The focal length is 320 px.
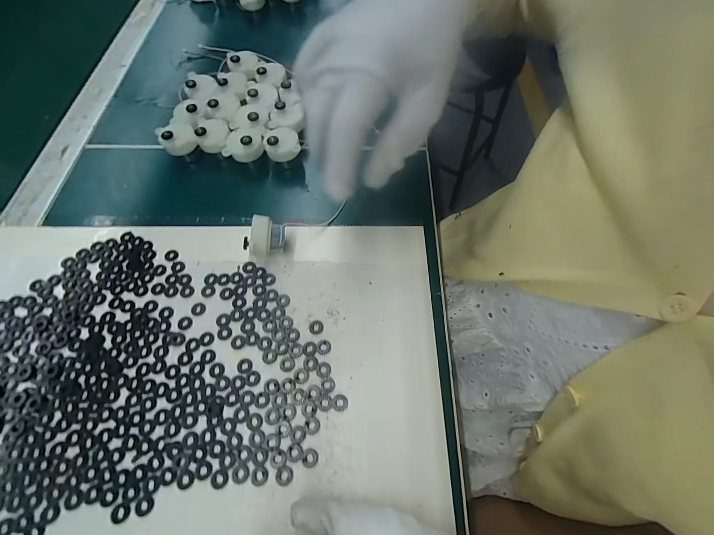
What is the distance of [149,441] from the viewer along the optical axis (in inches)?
8.07

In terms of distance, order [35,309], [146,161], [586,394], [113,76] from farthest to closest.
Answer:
1. [113,76]
2. [146,161]
3. [35,309]
4. [586,394]

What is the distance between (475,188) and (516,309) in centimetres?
116.2

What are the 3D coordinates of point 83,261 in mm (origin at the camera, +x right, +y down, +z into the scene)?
(-226, -5, 263)

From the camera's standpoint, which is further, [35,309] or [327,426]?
[35,309]

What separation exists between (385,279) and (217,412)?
151 millimetres

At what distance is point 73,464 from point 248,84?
0.34m

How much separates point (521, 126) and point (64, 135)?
4.393 ft

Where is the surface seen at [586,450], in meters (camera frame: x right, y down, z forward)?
(0.148, 0.118, 0.205)

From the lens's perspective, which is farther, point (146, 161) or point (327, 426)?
point (146, 161)

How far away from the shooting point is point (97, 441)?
0.672 feet

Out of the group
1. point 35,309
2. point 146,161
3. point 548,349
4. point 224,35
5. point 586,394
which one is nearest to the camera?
point 586,394

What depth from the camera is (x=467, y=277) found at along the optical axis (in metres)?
0.26

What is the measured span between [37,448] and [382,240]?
0.897 ft

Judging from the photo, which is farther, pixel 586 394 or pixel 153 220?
pixel 153 220

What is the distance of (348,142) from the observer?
7.42 inches

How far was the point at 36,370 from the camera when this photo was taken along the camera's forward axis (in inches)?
8.79

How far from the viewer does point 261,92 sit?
12.57 inches

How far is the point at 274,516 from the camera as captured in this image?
0.19m

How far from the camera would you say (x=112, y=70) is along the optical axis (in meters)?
0.37

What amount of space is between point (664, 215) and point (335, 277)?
19.6 centimetres

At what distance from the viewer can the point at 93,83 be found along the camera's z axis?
36.3 centimetres

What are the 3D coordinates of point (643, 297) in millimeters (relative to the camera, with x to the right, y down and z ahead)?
(145, 15, 161)
